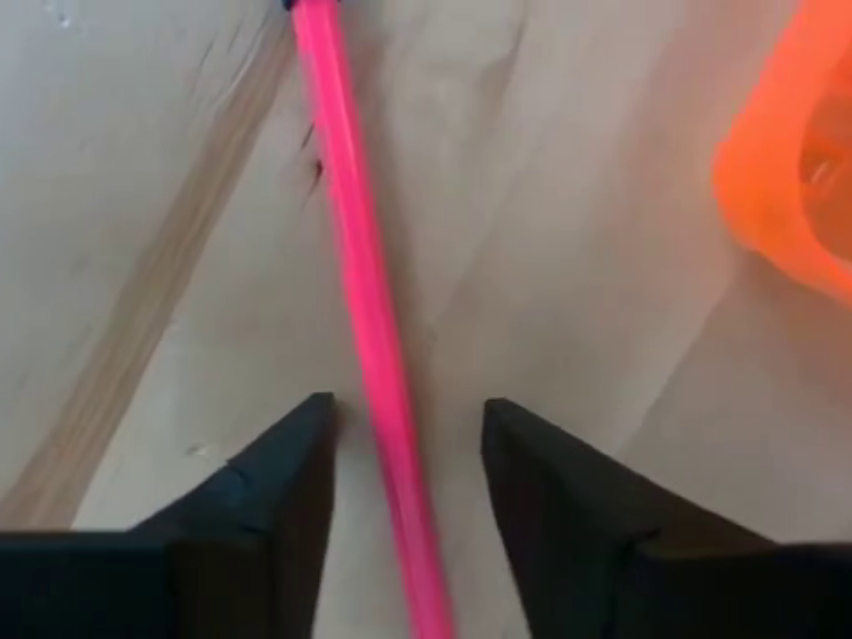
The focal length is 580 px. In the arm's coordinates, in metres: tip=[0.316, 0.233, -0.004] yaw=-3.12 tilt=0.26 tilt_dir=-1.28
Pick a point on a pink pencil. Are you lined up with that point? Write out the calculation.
Pink pencil: pixel (320, 38)
Spot straight below the gripper: (419, 424)
Gap right in the picture: about -0.016 m
Gap up in the picture: about 0.065 m
Picture right, in the arm's axes = (cos(yaw), sin(yaw)) = (cos(-3.12), sin(-3.12)) = (-1.000, -0.022)
Picture up, in the arm's axes = (-sin(yaw), cos(yaw)) = (0.022, -1.000)
Move = gap right * picture right + gap up * picture up = -0.016 * (-1.000, -0.022) + 0.065 * (0.022, -1.000) = (0.017, -0.065) m
Goal = tip + move = (0.316, 0.233) + (0.017, -0.065) = (0.333, 0.168) m
Length of the move = sqrt(0.017^2 + (-0.065)^2) = 0.067 m
Lined up (within 0.02 m)? 0.067 >= 0.02, so no
